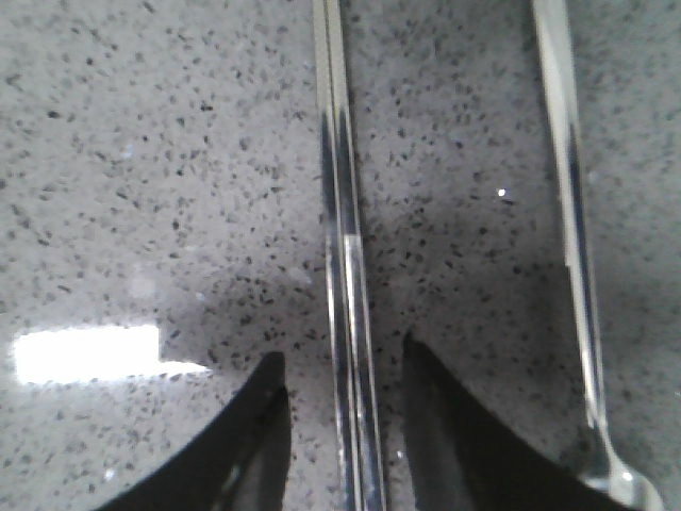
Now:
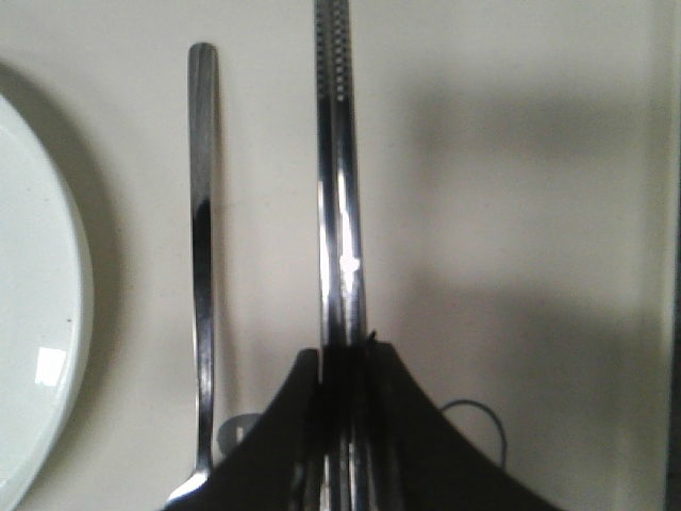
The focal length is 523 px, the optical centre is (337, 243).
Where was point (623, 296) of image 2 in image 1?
out of view
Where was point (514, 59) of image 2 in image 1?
out of view
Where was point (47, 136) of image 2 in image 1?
out of view
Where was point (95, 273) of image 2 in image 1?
out of view
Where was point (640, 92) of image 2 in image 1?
out of view
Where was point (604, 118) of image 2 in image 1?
out of view
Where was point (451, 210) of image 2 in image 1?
out of view
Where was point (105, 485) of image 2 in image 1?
out of view
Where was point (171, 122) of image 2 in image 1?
out of view
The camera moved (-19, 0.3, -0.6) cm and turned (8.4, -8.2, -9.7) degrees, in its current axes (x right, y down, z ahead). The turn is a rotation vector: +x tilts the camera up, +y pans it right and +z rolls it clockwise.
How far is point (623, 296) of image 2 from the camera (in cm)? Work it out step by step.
Match in image 1: out of view, so can't triangulate
Estimated depth ≈ 16.1 cm
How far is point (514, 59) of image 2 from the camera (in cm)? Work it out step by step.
Match in image 1: out of view, so can't triangulate
Estimated depth ≈ 17.1 cm
